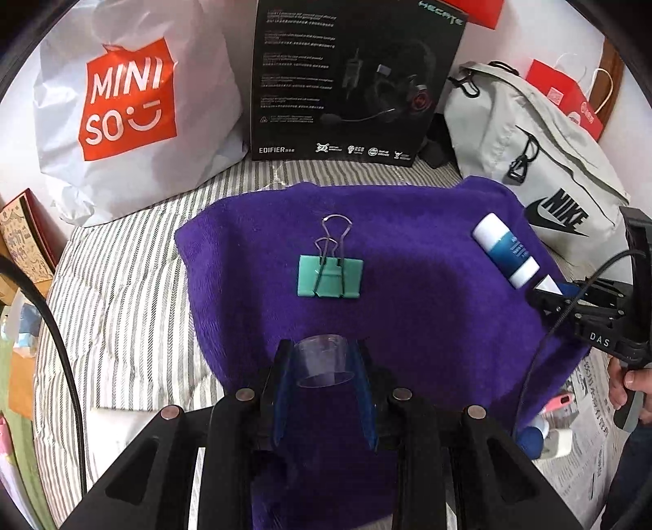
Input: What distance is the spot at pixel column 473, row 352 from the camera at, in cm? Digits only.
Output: 15.8
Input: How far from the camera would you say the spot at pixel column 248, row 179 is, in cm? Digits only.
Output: 23.7
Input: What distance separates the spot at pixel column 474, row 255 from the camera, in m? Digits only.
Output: 0.214
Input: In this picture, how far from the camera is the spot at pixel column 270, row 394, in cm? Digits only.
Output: 7.6
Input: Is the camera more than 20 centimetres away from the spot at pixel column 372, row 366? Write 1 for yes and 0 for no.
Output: 0
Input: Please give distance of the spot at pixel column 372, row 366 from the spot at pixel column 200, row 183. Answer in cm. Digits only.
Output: 23.2
